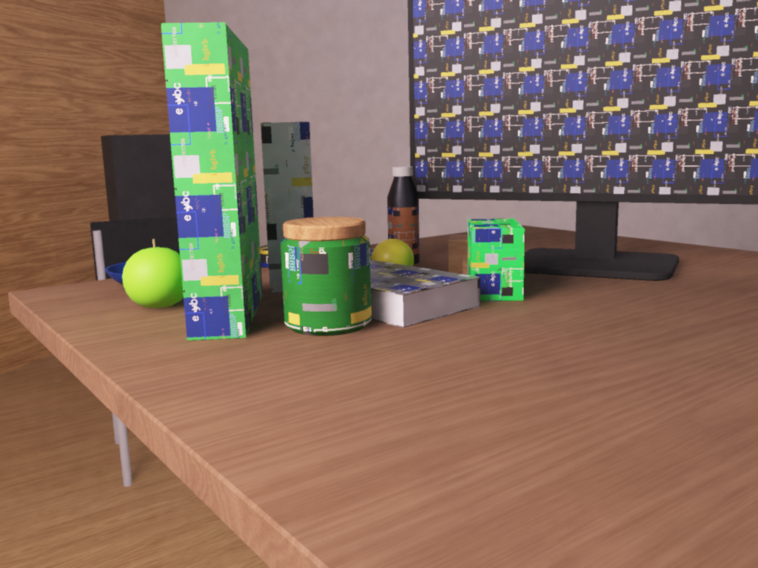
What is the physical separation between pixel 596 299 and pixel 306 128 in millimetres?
398

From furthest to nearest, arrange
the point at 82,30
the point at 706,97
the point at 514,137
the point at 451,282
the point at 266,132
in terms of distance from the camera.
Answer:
the point at 82,30 → the point at 514,137 → the point at 706,97 → the point at 266,132 → the point at 451,282

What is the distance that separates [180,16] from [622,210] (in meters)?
2.997

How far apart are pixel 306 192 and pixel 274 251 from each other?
8.2cm

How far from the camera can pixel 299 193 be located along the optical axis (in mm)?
883

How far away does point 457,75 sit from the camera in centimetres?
105.9

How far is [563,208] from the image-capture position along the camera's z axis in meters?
3.983

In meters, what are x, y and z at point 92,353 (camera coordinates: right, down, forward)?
(-0.265, 0.064, 0.665)

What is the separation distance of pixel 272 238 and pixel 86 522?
1691mm

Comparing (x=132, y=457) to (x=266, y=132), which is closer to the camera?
(x=266, y=132)

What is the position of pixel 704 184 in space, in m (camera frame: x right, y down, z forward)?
(0.427, -0.131, 0.943)

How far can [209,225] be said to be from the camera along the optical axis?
2.221ft

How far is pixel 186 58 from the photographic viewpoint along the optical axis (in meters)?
0.646

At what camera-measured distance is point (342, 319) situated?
0.697 metres

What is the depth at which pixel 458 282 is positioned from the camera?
2.540 feet

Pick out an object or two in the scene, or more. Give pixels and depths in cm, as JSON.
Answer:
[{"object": "box", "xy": [285, 185], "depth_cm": 87.8}, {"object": "bottle", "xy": [404, 210], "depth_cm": 105.9}]

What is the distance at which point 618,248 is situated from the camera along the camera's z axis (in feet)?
3.876

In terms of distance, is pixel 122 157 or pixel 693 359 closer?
pixel 693 359
